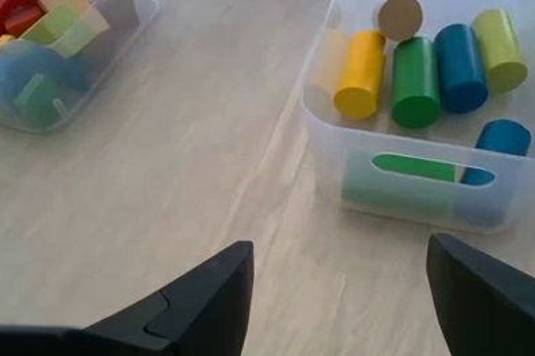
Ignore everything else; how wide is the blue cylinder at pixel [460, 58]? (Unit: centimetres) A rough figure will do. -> 3 cm wide.
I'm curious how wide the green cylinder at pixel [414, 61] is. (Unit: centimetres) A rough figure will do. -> Around 3 cm across.
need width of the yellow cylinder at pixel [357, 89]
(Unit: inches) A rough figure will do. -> 1 in
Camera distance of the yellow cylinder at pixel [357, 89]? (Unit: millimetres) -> Approximately 283 mm.
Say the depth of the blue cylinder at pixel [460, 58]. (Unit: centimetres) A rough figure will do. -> It's about 29 cm away.
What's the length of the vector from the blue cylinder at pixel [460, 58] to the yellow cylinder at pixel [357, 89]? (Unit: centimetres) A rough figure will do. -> That's roughly 7 cm.
